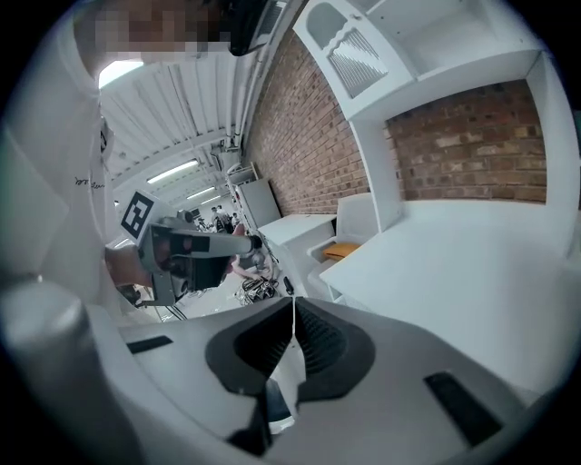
- Let me know the depth of point (295, 346). Use cm. A rough figure will do.
- The depth is 41 cm.
- Estimate the distance between the camera and point (366, 182). Use cm. A rough figure will do.
- About 83 cm.
- Tell me the distance between point (295, 346) and point (270, 232). Use cm. A rough figure will do.
- About 121 cm, straight-line.
- What's the camera depth reading for point (338, 313), in cm? A rough figure will do.
- That's 8 cm.
- What depth would a depth sensor at the camera report for point (349, 241), in cm? A rough figure will do.
- 103 cm, roughly.
